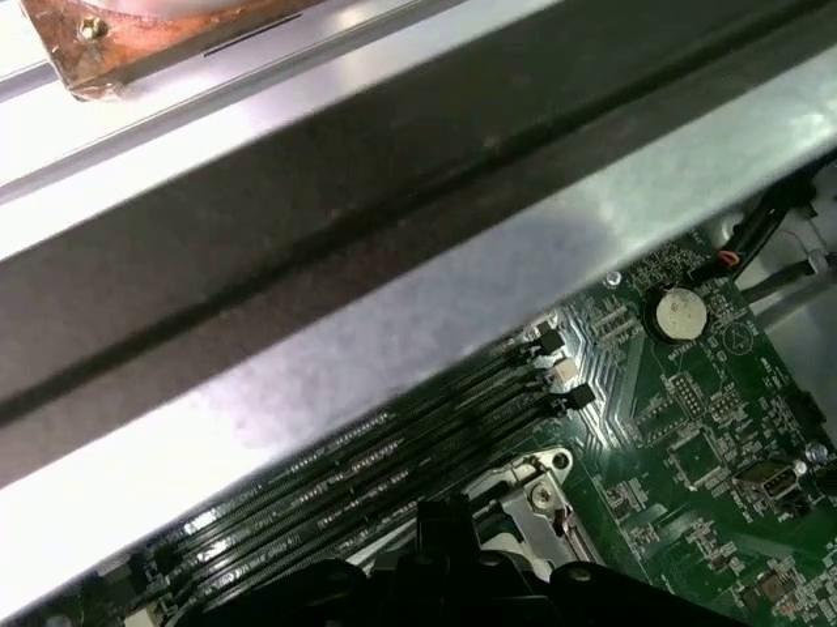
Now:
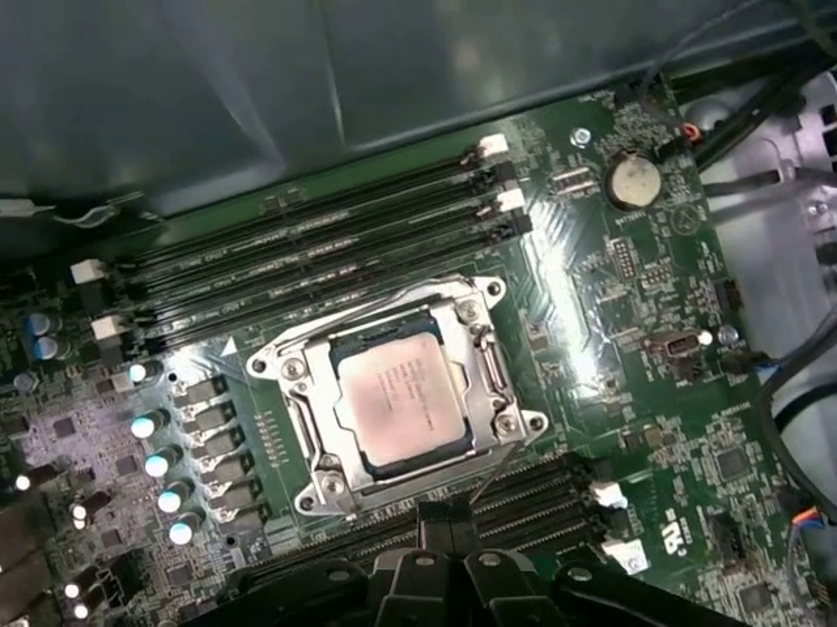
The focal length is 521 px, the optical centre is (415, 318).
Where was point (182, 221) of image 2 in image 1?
hidden
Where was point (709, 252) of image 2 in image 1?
[771, 367]
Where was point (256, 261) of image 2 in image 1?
[300, 493]
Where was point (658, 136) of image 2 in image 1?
[687, 259]
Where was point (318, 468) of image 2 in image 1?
out of view
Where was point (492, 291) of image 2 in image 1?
[559, 464]
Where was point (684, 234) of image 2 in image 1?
[741, 354]
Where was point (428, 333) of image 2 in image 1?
[504, 533]
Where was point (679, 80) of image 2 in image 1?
hidden
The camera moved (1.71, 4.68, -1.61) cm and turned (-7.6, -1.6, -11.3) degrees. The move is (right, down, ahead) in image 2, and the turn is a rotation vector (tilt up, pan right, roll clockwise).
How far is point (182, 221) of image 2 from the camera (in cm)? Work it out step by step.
Same point in image 1: hidden, so can't triangulate
Depth by eye ≈ 19.1 cm
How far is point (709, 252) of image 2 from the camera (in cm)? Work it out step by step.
Same point in image 1: (771, 367)
Lens distortion: small
Without the rotation = (771, 367) rotated by (7.6, 1.6, 11.3) degrees = (778, 369)
Disparity in y = 369 - 252 = 117 px
Pixels from centre = 369 - 318 = 51 px
Depth = (focal length · move down - pixels from centre · move ahead) / disparity = (521 · 4.68 - 51 · (-1.61)) / 117 = (2438.28 - (-82.11)) / 117 = 2520.39 / 117 = 21.5 cm
